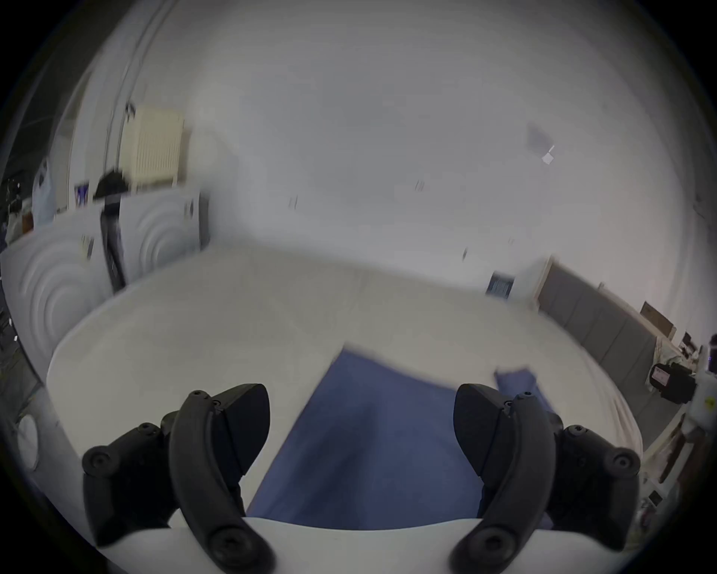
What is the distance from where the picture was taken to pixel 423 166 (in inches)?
36.50

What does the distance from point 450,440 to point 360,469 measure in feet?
0.62

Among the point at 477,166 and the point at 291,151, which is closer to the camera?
the point at 477,166

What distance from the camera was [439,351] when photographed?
57.7cm

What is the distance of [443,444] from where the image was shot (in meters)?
0.32

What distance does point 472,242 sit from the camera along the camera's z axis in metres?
1.06

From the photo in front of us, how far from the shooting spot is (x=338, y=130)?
2.920ft

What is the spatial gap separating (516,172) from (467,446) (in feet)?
4.40

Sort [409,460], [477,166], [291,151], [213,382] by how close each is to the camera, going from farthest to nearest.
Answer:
[291,151], [477,166], [213,382], [409,460]

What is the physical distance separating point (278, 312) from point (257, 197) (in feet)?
2.75

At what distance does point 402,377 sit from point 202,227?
1.51 m

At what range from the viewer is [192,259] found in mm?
796

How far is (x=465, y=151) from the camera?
2.815ft

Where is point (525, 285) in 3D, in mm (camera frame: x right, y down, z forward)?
(1078, -15, 1108)

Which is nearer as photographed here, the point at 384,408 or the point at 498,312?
the point at 384,408

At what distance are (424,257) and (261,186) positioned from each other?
100.3cm

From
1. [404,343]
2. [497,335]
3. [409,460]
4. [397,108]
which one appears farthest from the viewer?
[397,108]

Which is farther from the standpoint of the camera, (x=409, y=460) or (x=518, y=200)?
(x=518, y=200)

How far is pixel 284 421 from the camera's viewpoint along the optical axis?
32.1 cm

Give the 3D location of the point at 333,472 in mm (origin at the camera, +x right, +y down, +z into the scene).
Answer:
(-40, 296, 255)

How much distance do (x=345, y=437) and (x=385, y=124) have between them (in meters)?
1.22

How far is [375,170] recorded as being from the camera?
3.163 ft

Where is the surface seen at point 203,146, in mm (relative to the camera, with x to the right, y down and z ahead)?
(-1020, -927, 941)
